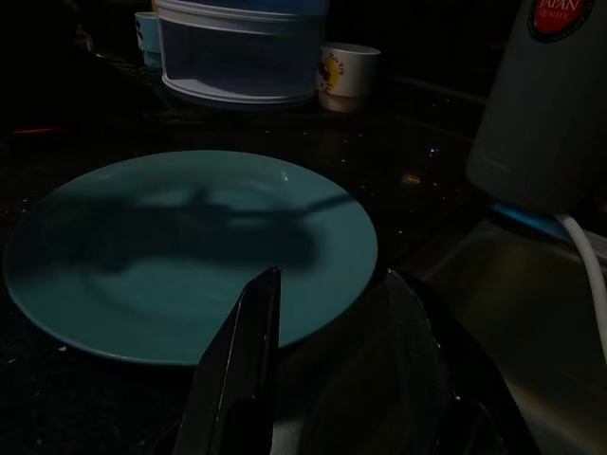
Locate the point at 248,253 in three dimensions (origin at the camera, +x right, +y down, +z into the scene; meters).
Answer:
(-0.035, 0.021, 0.243)

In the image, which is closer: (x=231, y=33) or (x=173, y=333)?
(x=173, y=333)

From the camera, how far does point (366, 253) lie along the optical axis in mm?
231

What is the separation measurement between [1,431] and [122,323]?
5.5 centimetres

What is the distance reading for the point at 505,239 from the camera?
1.195 ft

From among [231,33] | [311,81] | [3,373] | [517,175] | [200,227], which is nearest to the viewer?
[3,373]

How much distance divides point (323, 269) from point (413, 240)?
0.314ft

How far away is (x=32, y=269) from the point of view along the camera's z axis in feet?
0.65

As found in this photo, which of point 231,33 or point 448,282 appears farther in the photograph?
point 231,33

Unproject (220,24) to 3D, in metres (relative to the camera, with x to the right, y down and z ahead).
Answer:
(-0.099, -0.236, 0.456)

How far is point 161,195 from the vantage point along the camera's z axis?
287 mm

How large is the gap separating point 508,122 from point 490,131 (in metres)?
0.02

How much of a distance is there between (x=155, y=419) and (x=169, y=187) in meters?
0.18

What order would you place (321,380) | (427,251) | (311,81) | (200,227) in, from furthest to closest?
(311,81) > (427,251) > (200,227) > (321,380)

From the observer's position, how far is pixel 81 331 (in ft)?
0.55

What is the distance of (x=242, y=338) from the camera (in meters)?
0.08

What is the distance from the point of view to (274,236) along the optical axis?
0.847 feet

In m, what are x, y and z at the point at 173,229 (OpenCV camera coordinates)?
(-0.087, 0.006, 0.255)

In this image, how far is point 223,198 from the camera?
0.964ft

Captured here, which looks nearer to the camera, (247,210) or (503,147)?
(247,210)

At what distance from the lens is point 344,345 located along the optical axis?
0.725 ft

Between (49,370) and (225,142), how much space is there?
28.4 cm

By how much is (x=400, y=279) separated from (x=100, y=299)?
15.9cm
